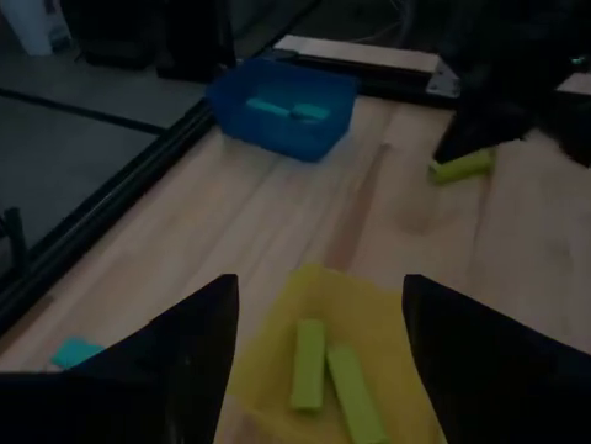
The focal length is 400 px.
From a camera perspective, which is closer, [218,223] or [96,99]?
[218,223]

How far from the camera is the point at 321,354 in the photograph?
333mm

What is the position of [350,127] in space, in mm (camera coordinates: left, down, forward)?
(-80, -138, 588)

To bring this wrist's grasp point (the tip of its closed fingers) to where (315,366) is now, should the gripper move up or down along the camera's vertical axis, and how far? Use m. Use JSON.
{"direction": "down", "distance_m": 0.098}

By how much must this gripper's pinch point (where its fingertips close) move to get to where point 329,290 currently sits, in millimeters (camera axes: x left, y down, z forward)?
(-21, 38, 229)

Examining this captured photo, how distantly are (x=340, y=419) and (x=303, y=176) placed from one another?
297mm

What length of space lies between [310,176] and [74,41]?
3301 mm

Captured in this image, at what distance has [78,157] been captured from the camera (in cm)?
200.4

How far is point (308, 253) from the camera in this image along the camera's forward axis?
427 mm

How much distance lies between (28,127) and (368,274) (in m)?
2.492

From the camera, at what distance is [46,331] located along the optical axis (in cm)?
37.3

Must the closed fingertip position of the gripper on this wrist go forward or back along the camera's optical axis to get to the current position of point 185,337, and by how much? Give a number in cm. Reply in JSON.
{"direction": "back", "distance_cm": 4.0}

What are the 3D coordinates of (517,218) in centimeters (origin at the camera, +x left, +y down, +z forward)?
(-24.8, -0.3, 44.8)

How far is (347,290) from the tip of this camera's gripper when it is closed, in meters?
0.226

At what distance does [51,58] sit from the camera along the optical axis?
9.341 feet

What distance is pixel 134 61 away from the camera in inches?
102.00

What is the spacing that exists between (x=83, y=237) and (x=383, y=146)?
39.5 cm

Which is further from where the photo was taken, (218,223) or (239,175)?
(239,175)

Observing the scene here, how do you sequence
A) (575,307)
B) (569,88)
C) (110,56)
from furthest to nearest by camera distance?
1. (110,56)
2. (569,88)
3. (575,307)

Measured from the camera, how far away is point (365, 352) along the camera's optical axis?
0.342 meters

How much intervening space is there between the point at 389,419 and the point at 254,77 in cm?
50.5

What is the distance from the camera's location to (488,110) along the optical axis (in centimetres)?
36.5

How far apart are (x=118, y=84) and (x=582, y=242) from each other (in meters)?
2.705

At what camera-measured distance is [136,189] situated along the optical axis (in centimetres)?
49.6

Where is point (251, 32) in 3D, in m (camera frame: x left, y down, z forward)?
(0.325, -1.405, 2.960)

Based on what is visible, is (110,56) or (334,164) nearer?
(334,164)

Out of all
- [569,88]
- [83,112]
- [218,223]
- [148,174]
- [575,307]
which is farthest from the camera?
[83,112]
